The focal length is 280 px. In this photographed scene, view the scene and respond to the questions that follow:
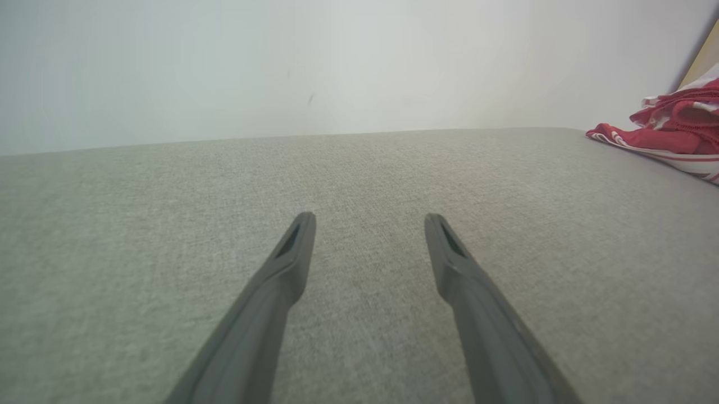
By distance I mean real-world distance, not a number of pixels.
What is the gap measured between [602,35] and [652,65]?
0.871ft

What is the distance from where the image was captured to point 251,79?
0.389m

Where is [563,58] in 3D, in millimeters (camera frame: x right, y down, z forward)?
(493, -322, 660)

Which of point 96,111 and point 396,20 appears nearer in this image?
point 96,111

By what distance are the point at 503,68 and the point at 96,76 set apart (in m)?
0.694

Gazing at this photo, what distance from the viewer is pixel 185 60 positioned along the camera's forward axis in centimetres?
34.3

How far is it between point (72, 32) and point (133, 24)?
0.204 feet

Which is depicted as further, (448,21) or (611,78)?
(611,78)

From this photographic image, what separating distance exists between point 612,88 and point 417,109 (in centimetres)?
66.1

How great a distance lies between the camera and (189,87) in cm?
35.9

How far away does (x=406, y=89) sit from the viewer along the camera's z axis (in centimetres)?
51.1

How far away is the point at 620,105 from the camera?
789mm

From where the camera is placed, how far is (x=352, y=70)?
44.9cm

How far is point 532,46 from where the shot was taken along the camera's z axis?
60.0 centimetres

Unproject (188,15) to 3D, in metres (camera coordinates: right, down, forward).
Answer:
(-0.210, -0.211, 0.323)

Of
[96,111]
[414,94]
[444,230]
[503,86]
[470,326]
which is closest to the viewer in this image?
[470,326]

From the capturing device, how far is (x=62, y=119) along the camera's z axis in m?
0.313

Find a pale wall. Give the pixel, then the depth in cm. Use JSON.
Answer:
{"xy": [281, 56], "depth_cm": 39.1}
